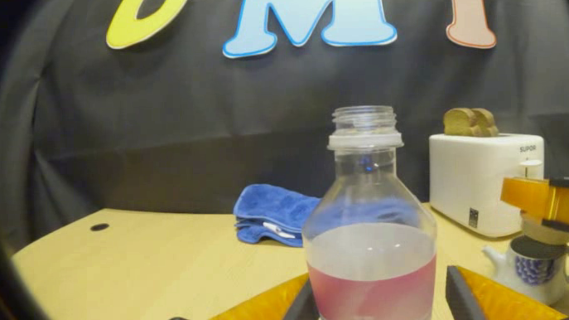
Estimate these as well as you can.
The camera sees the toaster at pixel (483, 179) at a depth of 29.4 centimeters.
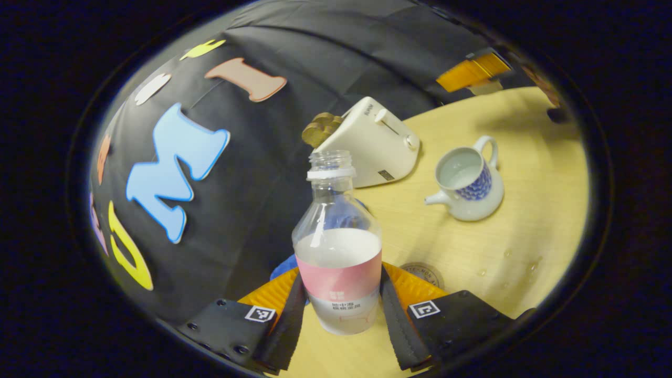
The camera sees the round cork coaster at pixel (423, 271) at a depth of 17.2 centimeters.
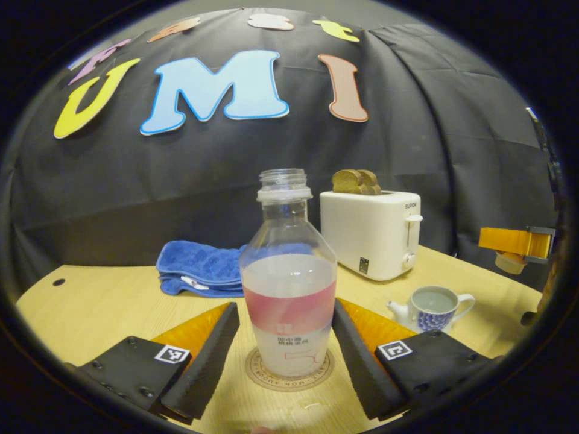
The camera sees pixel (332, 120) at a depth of 42.5 centimeters.
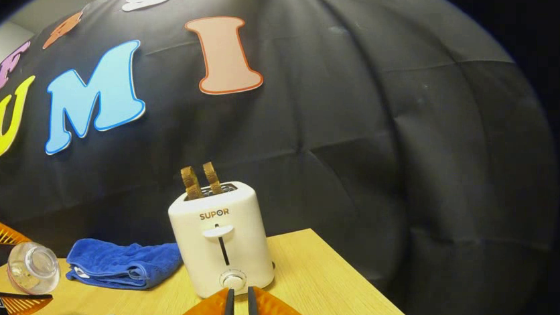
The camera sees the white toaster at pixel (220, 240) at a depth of 22.5 centimeters.
